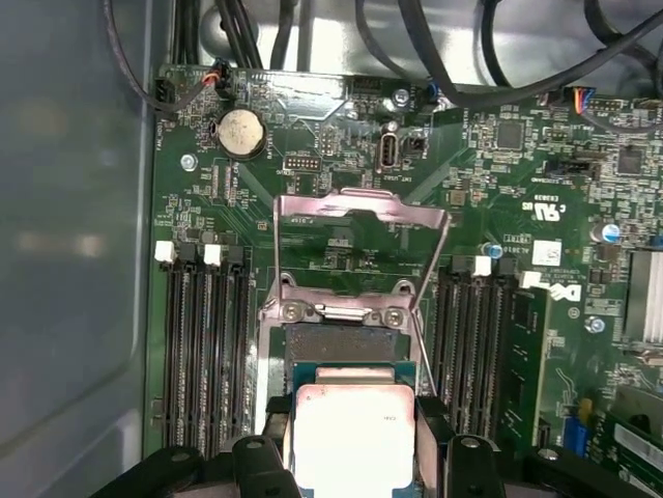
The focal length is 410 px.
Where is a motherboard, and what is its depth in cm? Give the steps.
Position in the image: (546, 197)
Edge pixels: (155, 260), (630, 275)
Size in pixels = √((630 - 155)² + (275 - 260)²) = 475 px
Real size ≈ 22.1 cm
Distance = focal length · real size / size in pixels = 410 · 22.1 / 475 = 19.1 cm
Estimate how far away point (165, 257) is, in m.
0.172
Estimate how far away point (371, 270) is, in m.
0.192
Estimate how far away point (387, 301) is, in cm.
18.7
